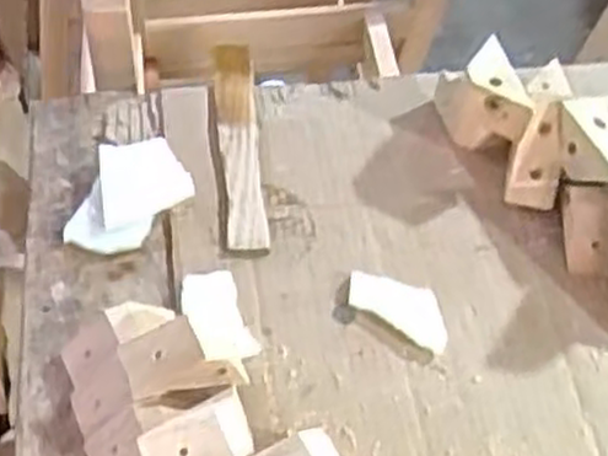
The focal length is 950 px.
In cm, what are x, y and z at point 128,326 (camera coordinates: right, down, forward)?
(-11.3, 6.3, 59.9)

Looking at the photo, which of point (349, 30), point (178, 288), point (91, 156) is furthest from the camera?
point (349, 30)

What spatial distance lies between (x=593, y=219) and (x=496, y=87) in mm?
116

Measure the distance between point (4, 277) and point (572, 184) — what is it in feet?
3.159

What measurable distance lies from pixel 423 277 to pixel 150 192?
0.207 meters

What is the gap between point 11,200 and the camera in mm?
1560

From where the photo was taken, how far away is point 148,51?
1371 mm

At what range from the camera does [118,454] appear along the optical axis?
57.3 cm

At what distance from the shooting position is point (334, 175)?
733 mm

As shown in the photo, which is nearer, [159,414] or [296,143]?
[159,414]

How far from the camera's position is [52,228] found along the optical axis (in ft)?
2.268

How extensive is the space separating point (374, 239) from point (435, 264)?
48 millimetres

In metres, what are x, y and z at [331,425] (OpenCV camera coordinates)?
(0.017, 0.127, 0.610)

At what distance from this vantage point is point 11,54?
5.924 feet

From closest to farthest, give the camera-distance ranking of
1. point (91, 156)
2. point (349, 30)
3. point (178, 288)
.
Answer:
point (178, 288)
point (91, 156)
point (349, 30)

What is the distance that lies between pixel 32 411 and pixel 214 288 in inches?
5.92

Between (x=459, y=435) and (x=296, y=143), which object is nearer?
(x=459, y=435)

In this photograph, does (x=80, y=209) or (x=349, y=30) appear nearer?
(x=80, y=209)

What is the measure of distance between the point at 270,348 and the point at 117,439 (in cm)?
12.3

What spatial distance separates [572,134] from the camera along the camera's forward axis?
717 millimetres

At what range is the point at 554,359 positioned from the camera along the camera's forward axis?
657 millimetres

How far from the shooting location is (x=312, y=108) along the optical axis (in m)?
0.780

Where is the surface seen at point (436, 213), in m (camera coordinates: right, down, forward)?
(0.098, -0.011, 0.728)
